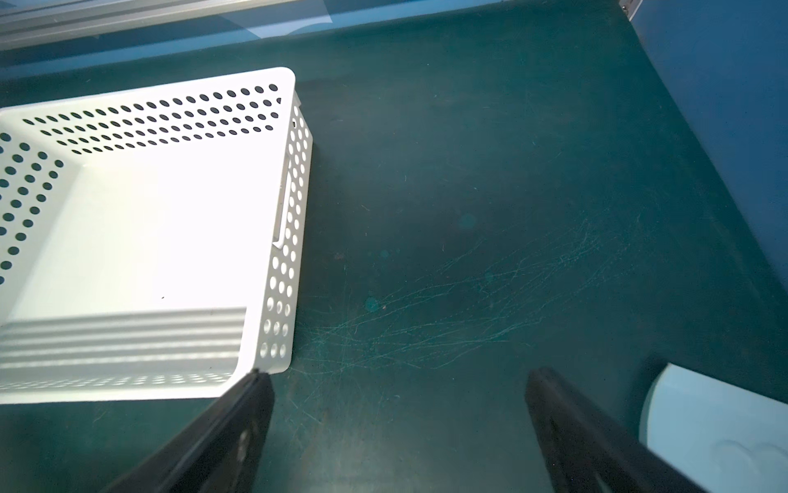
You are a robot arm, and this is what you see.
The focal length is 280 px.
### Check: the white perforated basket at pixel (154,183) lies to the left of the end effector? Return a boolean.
True

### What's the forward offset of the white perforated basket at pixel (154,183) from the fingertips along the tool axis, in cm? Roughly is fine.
26 centimeters.

